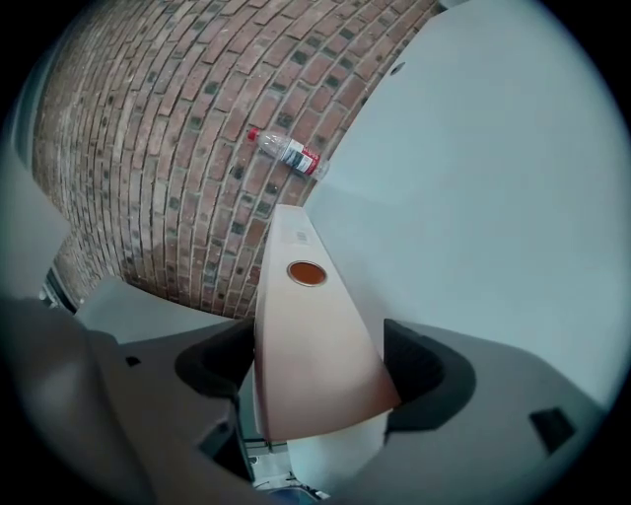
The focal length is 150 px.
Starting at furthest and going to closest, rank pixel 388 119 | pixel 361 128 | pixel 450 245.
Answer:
pixel 361 128 > pixel 388 119 > pixel 450 245

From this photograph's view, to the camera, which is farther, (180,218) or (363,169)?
(180,218)

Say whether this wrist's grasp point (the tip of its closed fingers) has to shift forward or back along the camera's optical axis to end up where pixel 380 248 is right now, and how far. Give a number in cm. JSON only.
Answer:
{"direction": "forward", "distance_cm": 7.2}

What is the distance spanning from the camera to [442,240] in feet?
0.376

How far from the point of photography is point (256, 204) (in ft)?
1.469

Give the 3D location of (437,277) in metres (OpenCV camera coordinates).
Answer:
(0.109, 0.024, 0.111)

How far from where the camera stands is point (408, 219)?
15.3 centimetres

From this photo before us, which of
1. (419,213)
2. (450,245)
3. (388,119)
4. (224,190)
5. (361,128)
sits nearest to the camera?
(450,245)

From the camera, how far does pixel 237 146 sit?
1.116 feet

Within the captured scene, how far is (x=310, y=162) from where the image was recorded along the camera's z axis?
356mm

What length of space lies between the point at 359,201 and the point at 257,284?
56.0 centimetres

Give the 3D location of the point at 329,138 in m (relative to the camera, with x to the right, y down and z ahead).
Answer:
(0.042, -0.335, 0.382)

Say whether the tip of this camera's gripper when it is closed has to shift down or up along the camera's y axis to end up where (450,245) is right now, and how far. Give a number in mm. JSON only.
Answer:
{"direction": "up", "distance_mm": 58}

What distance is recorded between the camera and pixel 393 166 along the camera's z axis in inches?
7.46

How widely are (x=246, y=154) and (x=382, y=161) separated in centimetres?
36.1

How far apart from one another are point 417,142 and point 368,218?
0.439 ft

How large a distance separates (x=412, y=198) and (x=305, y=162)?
0.298m

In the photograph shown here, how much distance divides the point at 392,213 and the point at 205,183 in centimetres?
50.0

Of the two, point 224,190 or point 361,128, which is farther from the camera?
point 224,190

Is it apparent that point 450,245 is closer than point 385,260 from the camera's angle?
Yes

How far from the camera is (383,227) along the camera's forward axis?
0.183m

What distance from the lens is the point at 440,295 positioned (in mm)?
104

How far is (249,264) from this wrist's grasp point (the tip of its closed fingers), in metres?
0.524

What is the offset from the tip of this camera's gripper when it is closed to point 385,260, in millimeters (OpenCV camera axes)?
(89, -41, 61)

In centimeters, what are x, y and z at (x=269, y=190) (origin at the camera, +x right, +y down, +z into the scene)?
(-14.3, -18.6, 43.3)

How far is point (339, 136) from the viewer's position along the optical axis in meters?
0.383

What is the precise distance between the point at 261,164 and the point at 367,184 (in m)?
0.320
